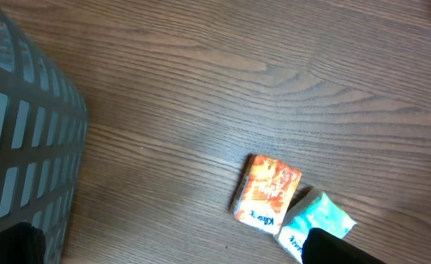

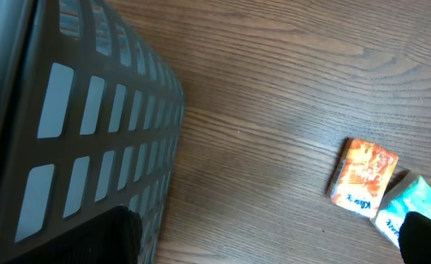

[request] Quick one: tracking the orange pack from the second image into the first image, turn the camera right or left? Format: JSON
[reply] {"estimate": "left"}
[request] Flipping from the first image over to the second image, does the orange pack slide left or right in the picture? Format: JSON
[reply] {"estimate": "right"}
